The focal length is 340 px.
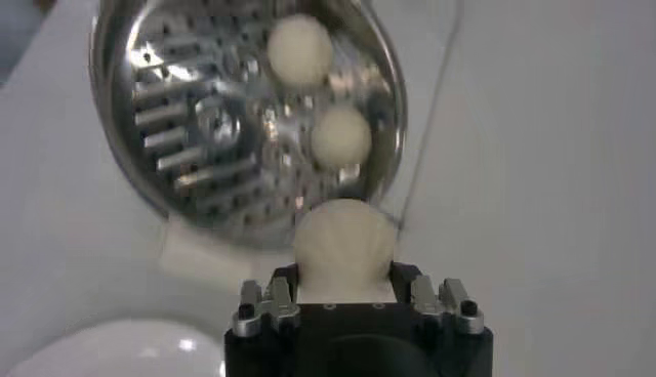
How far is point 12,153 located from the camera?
1.273 ft

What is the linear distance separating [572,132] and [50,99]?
2.221ft

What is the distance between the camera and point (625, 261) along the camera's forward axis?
1.183 feet

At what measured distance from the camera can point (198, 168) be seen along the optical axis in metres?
0.340

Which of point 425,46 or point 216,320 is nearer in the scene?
point 216,320

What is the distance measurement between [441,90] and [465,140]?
0.163 meters

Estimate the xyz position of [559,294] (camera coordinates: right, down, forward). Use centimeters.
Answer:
(27.3, 11.9, 39.9)

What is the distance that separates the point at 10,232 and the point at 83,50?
9.37 inches

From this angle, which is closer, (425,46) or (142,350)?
(142,350)

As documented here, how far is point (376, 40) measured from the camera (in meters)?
0.384

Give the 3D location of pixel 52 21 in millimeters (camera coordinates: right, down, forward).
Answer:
(-349, -218, 420)

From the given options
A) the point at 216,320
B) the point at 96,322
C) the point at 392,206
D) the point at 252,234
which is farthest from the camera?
the point at 392,206

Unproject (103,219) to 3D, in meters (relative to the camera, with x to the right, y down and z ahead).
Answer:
(-0.287, 0.031, 0.422)

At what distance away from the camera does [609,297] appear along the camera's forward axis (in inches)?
14.19

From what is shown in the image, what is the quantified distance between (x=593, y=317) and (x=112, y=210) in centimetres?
58.1

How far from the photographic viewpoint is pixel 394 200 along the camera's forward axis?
2.109 ft

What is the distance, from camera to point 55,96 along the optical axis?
412mm

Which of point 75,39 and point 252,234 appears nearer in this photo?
point 252,234

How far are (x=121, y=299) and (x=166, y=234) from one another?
8.52 inches

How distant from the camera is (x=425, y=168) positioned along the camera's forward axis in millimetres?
667

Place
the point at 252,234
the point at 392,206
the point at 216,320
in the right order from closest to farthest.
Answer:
the point at 252,234 < the point at 216,320 < the point at 392,206

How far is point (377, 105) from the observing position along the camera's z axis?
40.5 cm

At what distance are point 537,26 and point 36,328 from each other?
84.1 centimetres
